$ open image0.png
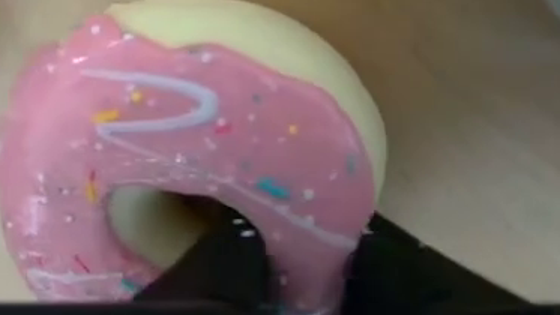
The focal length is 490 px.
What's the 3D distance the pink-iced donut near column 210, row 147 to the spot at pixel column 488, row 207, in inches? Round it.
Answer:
around 2in
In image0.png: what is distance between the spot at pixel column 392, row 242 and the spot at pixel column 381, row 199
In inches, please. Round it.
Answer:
around 1in
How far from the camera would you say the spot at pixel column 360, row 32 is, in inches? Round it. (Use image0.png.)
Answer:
around 3in
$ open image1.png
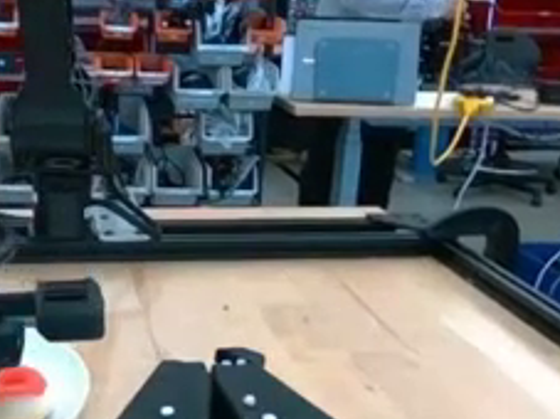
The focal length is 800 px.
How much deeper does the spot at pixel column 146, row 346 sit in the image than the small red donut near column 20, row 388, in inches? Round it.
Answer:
around 5in
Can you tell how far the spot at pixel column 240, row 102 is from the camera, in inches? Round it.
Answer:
around 92in
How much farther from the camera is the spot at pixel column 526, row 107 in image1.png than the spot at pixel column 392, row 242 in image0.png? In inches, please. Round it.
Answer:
93in
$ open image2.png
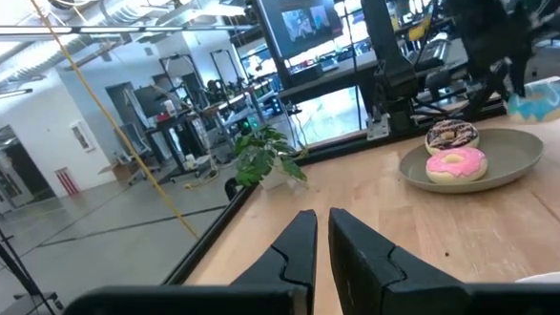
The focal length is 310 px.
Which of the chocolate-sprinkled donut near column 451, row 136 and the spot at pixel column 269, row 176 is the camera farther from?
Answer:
the spot at pixel column 269, row 176
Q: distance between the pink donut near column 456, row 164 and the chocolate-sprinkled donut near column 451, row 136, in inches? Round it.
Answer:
around 3in
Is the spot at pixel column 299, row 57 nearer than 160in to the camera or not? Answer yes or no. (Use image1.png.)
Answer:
yes
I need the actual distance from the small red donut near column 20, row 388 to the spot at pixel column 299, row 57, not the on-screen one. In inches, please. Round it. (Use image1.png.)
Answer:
around 71in
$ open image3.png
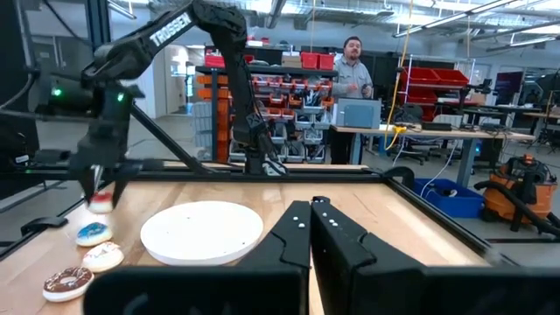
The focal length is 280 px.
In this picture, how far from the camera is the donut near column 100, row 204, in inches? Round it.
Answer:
around 18in
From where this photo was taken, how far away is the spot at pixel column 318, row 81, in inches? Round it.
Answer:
around 98in
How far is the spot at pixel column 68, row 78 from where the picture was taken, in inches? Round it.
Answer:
around 16in
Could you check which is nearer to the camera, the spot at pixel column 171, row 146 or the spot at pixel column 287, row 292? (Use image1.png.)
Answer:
the spot at pixel column 287, row 292
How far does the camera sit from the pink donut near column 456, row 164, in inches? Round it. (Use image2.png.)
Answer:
around 17in
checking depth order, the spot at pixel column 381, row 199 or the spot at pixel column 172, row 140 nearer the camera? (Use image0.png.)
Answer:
the spot at pixel column 172, row 140
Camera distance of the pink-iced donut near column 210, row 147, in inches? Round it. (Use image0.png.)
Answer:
around 3in
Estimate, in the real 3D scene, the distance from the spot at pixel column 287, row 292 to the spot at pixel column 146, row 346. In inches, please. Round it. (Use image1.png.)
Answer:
around 7in
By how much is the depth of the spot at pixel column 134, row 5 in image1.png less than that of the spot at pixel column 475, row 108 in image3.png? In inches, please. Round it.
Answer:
35in
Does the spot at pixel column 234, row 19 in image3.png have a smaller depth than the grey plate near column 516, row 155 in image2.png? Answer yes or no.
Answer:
no
